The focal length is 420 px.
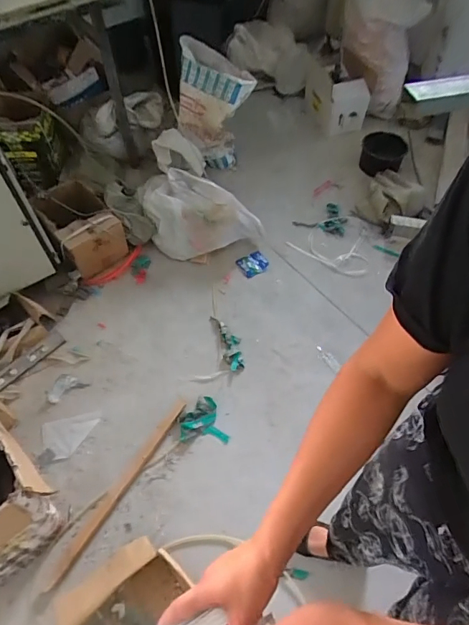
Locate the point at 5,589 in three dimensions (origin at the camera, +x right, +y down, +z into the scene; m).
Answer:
(-0.665, 0.805, 1.223)

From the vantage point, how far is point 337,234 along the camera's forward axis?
1966 mm

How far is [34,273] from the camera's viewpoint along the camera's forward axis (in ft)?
5.515

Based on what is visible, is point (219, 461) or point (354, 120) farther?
point (354, 120)

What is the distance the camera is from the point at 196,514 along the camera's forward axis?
1338 millimetres

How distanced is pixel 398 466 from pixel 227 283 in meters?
1.334

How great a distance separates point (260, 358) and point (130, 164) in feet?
4.624

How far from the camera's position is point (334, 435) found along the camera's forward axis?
1.440 ft

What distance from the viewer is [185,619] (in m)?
0.449

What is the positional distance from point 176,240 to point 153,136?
71.8cm

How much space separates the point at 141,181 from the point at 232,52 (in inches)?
35.08

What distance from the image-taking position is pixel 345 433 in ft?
1.433

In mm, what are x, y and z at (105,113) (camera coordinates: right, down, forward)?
(-599, -927, 1961)

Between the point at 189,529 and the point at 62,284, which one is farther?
the point at 62,284

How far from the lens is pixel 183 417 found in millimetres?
1515

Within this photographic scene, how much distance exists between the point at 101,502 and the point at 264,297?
3.234 ft

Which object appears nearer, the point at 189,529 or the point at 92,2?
the point at 189,529

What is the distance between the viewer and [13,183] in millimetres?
1407

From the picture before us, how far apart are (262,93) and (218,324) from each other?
143.0 centimetres

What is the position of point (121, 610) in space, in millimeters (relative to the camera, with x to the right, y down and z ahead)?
(-311, 819, 1158)

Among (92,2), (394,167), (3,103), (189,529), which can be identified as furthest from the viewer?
(394,167)

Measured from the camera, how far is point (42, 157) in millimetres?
2018

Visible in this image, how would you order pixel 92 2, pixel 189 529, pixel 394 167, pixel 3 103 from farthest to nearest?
pixel 394 167, pixel 3 103, pixel 92 2, pixel 189 529
